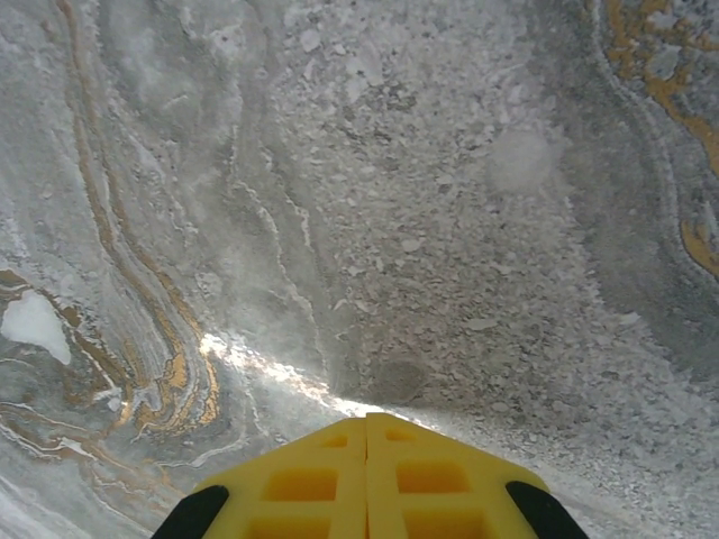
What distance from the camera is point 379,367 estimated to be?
102mm

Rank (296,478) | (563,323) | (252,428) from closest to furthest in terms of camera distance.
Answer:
1. (296,478)
2. (563,323)
3. (252,428)

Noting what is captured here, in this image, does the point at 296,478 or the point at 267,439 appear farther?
the point at 267,439

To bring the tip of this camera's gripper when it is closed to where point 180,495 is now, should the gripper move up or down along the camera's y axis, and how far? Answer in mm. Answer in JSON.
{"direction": "down", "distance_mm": 29}

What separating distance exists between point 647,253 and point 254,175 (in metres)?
0.082

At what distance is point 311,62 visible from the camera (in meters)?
0.088

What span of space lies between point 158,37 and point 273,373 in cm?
7.9

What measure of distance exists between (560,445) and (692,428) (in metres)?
0.027

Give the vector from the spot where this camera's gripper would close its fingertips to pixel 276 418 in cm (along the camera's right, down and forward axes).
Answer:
(-2.2, 0.2, 1.7)

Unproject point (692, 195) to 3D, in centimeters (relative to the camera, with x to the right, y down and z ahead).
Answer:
(6.2, -1.4, 8.2)

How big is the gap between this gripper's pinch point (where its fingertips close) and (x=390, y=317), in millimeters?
26

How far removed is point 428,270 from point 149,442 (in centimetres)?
9.1

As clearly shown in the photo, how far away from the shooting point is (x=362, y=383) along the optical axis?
0.341ft

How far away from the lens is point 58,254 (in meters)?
0.109

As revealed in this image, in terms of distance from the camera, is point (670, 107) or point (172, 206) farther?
point (172, 206)

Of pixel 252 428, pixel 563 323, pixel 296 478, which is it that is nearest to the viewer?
pixel 296 478

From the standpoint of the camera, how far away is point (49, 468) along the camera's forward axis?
0.423ft

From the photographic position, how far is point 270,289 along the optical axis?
0.102 m

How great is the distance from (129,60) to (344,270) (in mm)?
65

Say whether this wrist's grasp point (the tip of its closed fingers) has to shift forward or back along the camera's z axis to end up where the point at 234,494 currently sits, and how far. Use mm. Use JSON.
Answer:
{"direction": "back", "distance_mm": 32}

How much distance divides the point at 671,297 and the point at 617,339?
0.013 metres

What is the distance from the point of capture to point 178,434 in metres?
0.117

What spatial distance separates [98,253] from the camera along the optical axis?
0.352ft

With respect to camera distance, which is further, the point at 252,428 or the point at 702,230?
the point at 252,428

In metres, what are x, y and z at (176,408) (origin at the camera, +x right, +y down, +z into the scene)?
(-0.049, 0.037, 0.115)

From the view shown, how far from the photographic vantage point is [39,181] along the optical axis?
0.345ft

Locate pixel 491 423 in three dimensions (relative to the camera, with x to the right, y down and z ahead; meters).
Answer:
(0.030, 0.035, 0.101)
